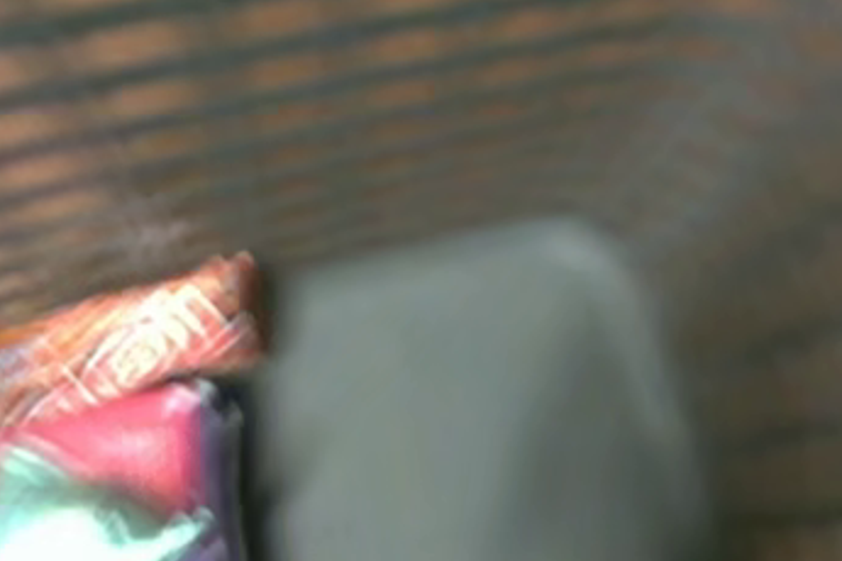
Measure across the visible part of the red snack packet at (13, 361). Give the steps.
True size ≈ 3.9 cm
Edge pixels: (5, 329), (29, 421)
Apparent size = sqrt((29 - 5)^2 + (421 - 329)^2) = 95 px
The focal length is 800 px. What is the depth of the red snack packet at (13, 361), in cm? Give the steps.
Depth = focal length * true size / apparent size = 800 * 3.9 / 95 = 32.8 cm
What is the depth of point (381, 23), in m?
0.21
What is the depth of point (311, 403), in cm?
36.4
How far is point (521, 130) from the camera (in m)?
0.29
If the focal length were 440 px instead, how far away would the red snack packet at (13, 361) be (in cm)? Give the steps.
Depth = focal length * true size / apparent size = 440 * 3.9 / 95 = 18.1 cm
